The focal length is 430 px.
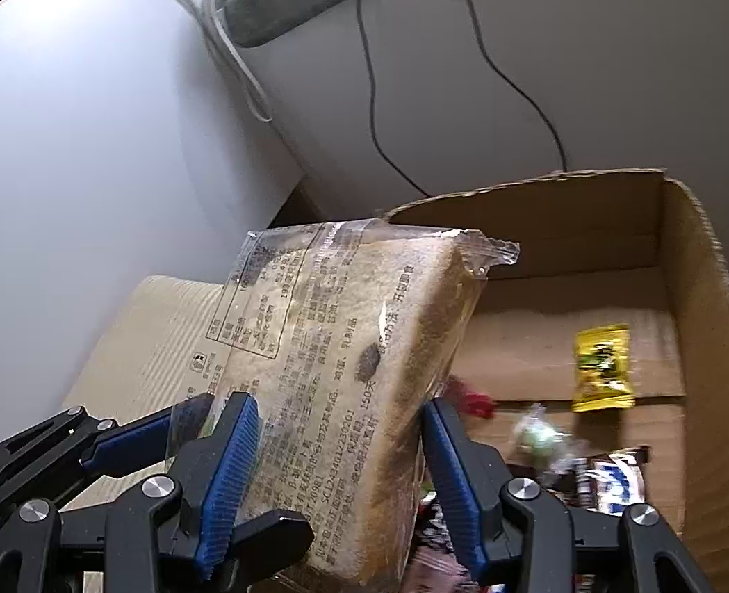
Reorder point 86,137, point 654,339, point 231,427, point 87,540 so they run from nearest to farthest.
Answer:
point 87,540, point 231,427, point 654,339, point 86,137

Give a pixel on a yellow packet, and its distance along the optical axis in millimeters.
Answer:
[602, 369], 170 millimeters

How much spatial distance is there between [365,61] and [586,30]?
0.25m

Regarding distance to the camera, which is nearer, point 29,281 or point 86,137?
point 29,281

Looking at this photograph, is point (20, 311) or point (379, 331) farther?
point (20, 311)

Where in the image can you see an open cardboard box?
(708,345)

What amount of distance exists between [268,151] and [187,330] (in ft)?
1.25

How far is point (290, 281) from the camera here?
0.13 m

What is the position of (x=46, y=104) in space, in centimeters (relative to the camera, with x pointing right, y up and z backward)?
(-35.6, 22.0, -35.0)

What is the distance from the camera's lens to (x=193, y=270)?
55.7cm

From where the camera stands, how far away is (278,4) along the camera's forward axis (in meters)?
0.43

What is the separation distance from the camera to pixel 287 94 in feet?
1.78

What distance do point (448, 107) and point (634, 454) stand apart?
0.43 m

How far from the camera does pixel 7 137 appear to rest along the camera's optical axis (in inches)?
12.61

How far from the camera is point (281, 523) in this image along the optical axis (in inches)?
3.48

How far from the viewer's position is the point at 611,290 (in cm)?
20.2

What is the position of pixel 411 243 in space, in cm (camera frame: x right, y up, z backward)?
(1.3, 1.5, -11.7)

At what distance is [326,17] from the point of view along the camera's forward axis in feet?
1.38

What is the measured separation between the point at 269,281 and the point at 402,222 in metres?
0.12
